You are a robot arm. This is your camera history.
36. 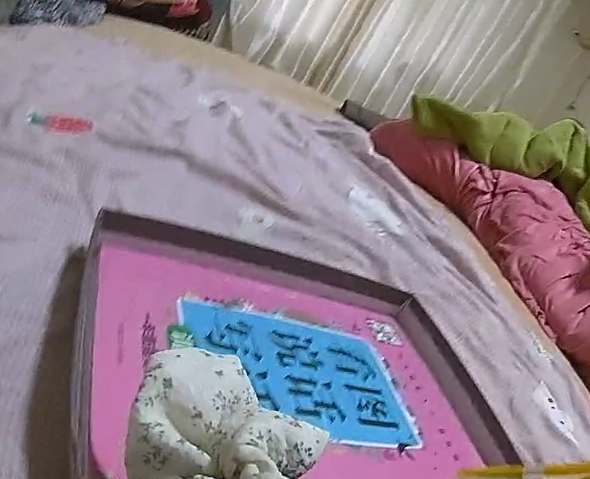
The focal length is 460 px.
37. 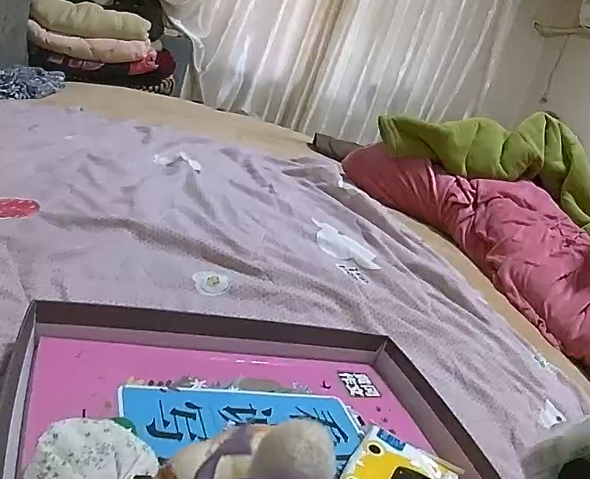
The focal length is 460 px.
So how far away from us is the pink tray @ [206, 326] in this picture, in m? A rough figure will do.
0.3m.
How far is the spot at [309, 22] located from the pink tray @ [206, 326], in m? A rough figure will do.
2.7m.
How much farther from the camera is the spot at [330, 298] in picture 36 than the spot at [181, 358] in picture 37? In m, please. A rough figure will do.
0.1m.
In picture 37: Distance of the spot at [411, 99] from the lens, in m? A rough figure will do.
3.0m.
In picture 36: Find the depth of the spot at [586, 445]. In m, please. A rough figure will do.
0.5m.
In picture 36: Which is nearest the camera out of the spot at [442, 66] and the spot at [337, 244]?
The spot at [337, 244].
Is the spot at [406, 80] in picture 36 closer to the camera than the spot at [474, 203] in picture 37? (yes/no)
No.
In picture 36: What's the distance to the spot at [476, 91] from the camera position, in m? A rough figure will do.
3.0m.
